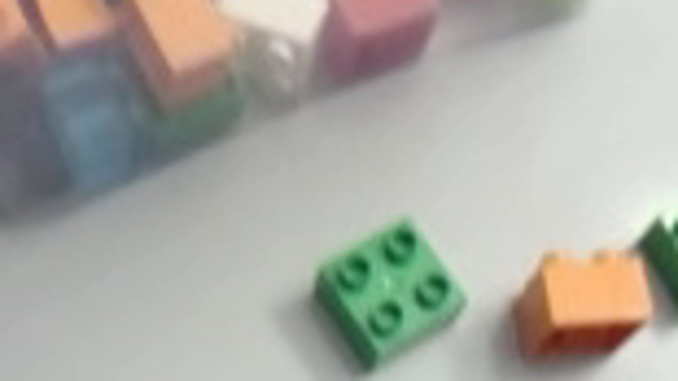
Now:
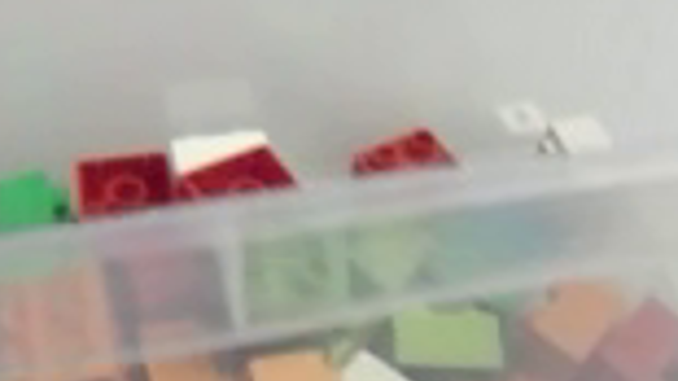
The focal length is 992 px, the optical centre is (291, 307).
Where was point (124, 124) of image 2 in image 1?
out of view
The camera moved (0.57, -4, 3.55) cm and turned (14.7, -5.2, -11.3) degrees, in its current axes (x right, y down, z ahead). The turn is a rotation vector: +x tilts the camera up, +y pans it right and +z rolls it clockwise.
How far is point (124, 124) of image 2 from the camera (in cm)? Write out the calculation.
Same point in image 1: out of view, so can't triangulate
Estimated depth ≈ 31.4 cm
